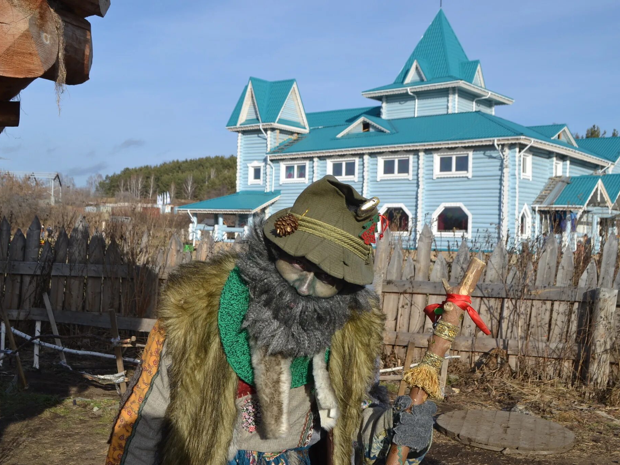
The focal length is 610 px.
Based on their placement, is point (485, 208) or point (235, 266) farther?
point (485, 208)

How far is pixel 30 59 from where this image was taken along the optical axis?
101 inches

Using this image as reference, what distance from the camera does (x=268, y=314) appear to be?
6.91 feet

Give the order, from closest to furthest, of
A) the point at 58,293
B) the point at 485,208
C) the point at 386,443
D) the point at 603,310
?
the point at 386,443, the point at 603,310, the point at 58,293, the point at 485,208

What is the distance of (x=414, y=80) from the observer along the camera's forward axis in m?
28.8

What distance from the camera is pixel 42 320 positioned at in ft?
26.7

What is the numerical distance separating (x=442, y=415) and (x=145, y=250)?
4.75m

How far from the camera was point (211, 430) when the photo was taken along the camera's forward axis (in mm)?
2109

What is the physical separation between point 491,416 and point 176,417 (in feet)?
16.0

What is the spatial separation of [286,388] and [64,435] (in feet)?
13.5

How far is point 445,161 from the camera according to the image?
24.4m

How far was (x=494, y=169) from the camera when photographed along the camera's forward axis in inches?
912

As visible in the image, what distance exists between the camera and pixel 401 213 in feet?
84.3

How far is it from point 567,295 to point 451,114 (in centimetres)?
2026

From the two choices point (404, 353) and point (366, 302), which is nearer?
point (366, 302)

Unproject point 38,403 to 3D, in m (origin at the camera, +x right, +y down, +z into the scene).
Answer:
(-2.72, 1.72, 6.12)

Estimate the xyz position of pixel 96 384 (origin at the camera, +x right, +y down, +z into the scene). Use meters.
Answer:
(-2.47, 1.76, 7.07)

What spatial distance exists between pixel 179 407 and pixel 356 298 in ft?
2.43

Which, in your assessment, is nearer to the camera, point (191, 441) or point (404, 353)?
point (191, 441)

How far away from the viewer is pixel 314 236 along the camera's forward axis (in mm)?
2094

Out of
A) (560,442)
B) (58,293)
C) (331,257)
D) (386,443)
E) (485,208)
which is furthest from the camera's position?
(485,208)

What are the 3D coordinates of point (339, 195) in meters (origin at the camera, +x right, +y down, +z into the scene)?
(0.10, -0.13, 2.18)

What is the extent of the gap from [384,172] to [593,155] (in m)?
9.08
